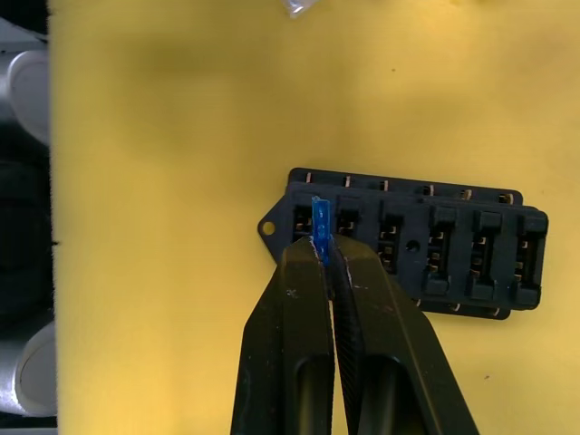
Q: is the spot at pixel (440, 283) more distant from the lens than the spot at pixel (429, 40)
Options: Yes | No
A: No
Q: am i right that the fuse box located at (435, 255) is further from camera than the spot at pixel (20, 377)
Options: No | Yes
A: No
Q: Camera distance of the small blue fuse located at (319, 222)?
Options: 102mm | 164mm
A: 102mm
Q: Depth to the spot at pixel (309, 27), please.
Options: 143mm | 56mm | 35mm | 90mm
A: 143mm
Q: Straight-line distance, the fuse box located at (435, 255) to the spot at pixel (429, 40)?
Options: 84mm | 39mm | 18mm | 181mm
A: 84mm
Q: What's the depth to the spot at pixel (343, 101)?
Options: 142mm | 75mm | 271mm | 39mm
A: 142mm
